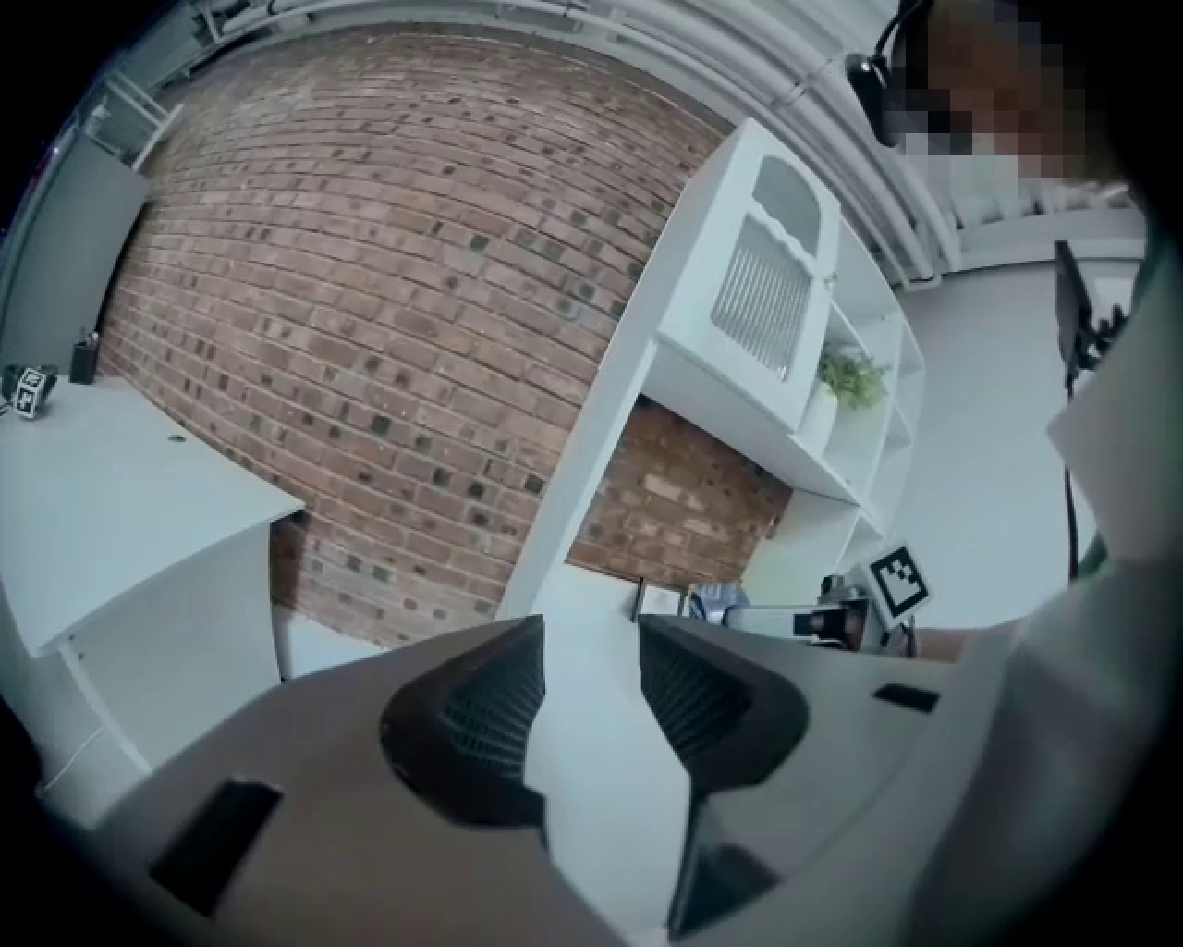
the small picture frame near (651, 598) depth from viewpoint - 69 centimeters
